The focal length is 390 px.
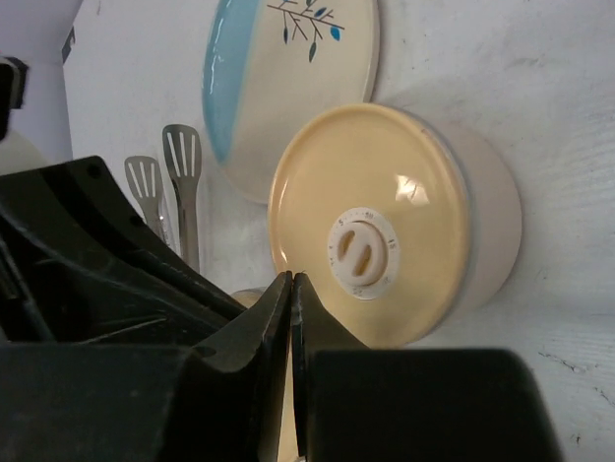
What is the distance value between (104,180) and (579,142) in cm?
22.4

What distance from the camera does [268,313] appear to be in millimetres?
99

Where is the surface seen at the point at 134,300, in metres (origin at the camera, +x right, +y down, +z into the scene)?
(-0.075, 0.030, 0.167)

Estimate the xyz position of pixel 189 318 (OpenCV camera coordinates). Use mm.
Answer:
(-50, 37, 162)

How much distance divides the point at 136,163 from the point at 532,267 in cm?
45.0

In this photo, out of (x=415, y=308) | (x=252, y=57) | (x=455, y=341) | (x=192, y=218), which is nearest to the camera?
(x=415, y=308)

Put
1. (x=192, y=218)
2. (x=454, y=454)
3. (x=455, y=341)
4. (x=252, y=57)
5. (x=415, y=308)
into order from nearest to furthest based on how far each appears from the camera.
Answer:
1. (x=454, y=454)
2. (x=415, y=308)
3. (x=455, y=341)
4. (x=252, y=57)
5. (x=192, y=218)

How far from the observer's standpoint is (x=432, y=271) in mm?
149

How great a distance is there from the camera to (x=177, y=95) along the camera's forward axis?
0.453 meters

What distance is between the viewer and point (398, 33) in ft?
0.771

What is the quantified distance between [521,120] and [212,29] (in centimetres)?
29.3

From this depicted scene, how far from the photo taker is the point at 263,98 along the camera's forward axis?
1.058 feet

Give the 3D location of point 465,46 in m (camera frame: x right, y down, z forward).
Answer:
(0.085, -0.098, 0.205)

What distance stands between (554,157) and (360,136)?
0.092 metres

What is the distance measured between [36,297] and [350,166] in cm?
14.7

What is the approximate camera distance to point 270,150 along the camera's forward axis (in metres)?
0.321

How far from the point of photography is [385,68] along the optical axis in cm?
24.3

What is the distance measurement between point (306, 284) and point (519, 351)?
0.442ft

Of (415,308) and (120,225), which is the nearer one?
(415,308)

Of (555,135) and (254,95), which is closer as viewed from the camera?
(555,135)

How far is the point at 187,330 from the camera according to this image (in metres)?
0.166

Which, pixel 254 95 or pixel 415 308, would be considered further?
pixel 254 95

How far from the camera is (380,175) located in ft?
0.542
